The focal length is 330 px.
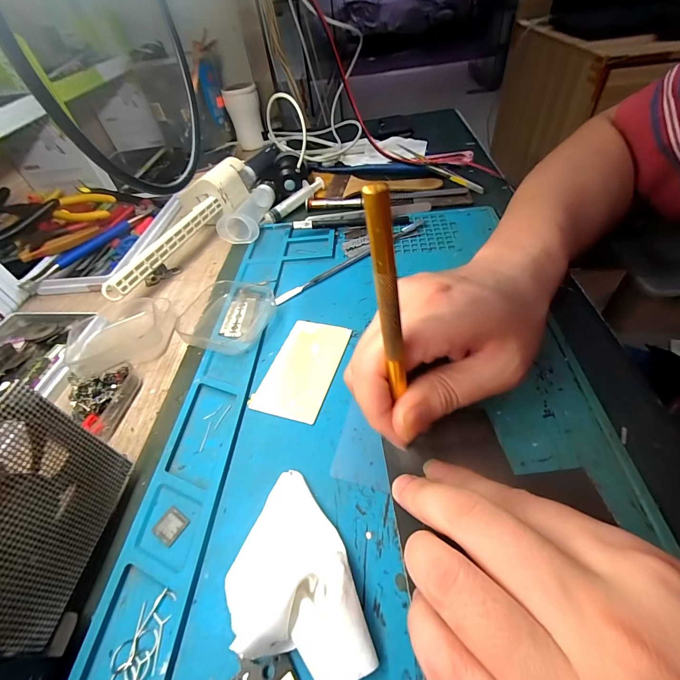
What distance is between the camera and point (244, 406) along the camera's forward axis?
213 mm

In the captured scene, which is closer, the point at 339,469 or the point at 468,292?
the point at 468,292

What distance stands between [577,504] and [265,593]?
0.473 ft

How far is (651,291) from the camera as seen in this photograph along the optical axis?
0.972 meters

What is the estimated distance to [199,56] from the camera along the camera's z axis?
1.494 feet

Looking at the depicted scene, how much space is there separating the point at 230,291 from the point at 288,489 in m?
0.175

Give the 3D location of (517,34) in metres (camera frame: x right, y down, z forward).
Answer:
(0.475, -0.820, 0.895)

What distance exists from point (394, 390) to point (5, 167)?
568mm

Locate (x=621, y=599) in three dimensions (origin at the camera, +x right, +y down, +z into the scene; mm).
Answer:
(73, 68, 87)

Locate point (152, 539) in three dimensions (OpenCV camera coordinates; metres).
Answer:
(-0.093, 0.098, 0.165)

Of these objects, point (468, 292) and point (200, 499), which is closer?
point (468, 292)

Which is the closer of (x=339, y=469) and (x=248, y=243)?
(x=339, y=469)

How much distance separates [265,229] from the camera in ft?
1.175

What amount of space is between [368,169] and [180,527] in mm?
419

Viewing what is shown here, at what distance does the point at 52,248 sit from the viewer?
35.1cm

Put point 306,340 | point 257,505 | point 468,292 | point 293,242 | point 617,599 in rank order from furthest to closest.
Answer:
1. point 293,242
2. point 306,340
3. point 257,505
4. point 468,292
5. point 617,599

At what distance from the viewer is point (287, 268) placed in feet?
1.009

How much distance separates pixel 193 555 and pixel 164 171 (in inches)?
21.11

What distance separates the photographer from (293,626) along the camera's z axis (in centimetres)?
12.9

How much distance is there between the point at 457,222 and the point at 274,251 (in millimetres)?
182

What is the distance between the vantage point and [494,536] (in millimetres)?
107

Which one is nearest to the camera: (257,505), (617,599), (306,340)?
(617,599)

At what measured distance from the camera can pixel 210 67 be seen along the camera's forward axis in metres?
0.470
